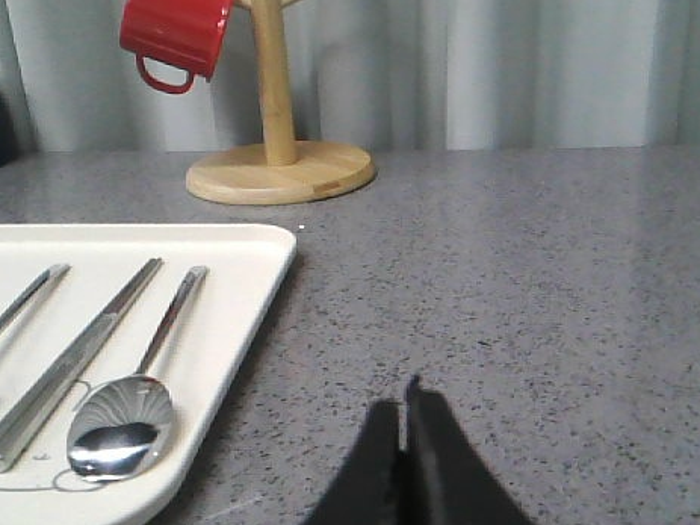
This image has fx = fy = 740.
(1) How far does the spot at (427, 507) lie from the point of view of this shot (cm)? Roughly is fine.
Solution: Along the camera's viewing axis, the spot at (427, 507) is 8 centimetres out.
(2) How far away does the spot at (434, 31) sit from the point where this was shot (cm)? Roughly is fine.
Solution: The spot at (434, 31) appears at a camera distance of 64 centimetres.
(3) How far back from the lens is the spot at (315, 185) (cm)? Roughly is fine.
Solution: The estimated depth of the spot at (315, 185) from the camera is 55 centimetres.
(4) Please compare the spot at (8, 489) and the spot at (278, 374) and say which is nearer to the camera.
Solution: Of the spot at (8, 489) and the spot at (278, 374), nearest the camera position is the spot at (8, 489).
(5) How far is the spot at (437, 366) from me, looking through this camera (cm)? Roughly is fine.
Solution: The depth at the spot at (437, 366) is 33 centimetres.
